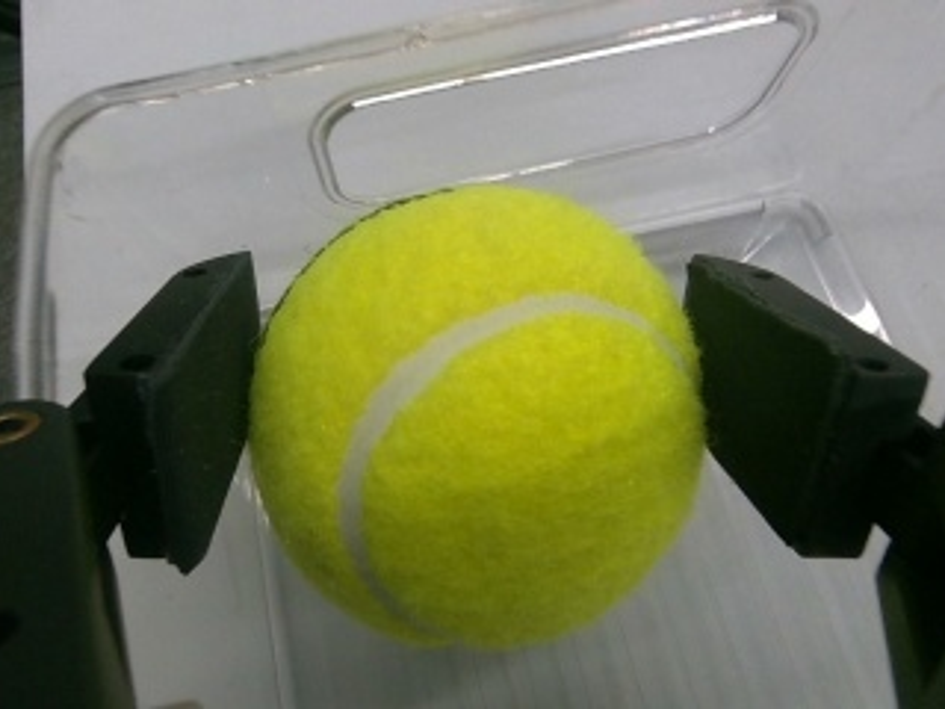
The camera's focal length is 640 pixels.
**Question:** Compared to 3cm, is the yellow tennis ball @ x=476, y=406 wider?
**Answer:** yes

